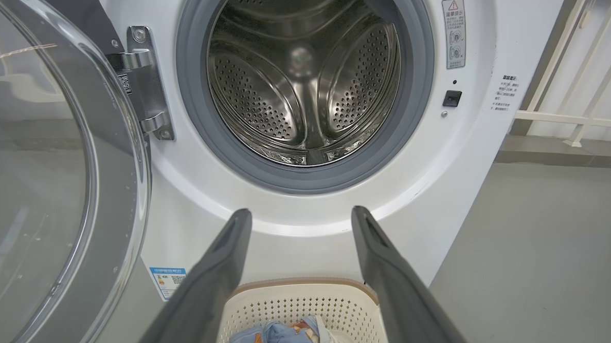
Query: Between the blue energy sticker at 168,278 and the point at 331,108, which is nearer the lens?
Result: the blue energy sticker at 168,278
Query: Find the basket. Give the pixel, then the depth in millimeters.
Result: 299,307, 471 millimeters
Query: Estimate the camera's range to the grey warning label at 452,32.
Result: ~297 millimeters
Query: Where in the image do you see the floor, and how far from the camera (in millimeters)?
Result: 546,248, 727 millimeters
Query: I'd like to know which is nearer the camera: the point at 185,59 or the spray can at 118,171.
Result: not in frame
